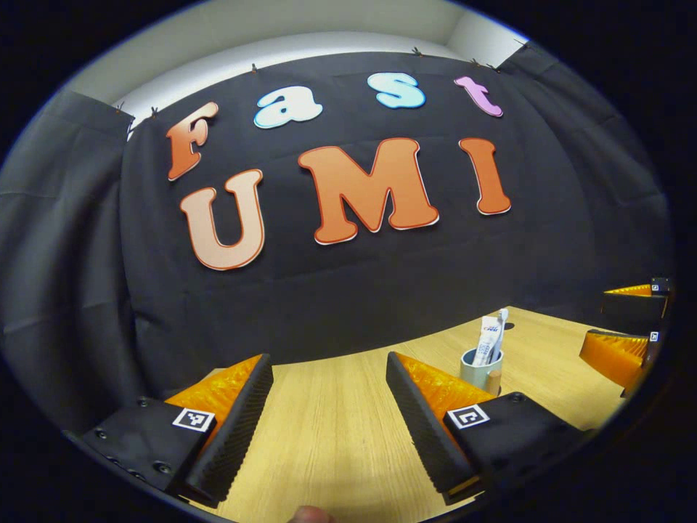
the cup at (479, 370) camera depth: 32 cm
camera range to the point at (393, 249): 63 cm
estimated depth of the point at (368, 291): 62 cm
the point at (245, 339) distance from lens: 60 cm
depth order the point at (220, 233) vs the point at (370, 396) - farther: the point at (220, 233)
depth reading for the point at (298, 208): 61 cm
